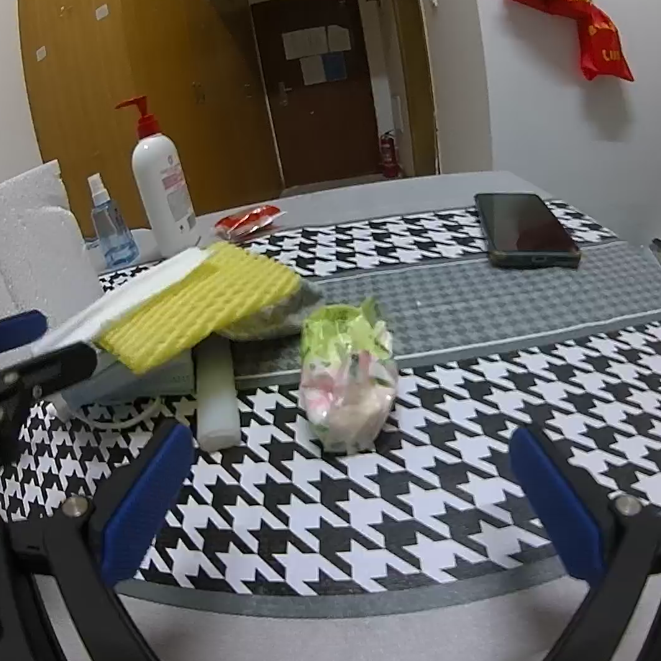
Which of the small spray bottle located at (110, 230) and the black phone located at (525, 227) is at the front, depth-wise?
black phone
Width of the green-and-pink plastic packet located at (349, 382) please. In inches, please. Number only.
1.7
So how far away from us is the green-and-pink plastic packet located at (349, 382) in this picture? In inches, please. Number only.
6.3
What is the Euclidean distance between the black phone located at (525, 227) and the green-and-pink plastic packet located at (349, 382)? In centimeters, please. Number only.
24.1
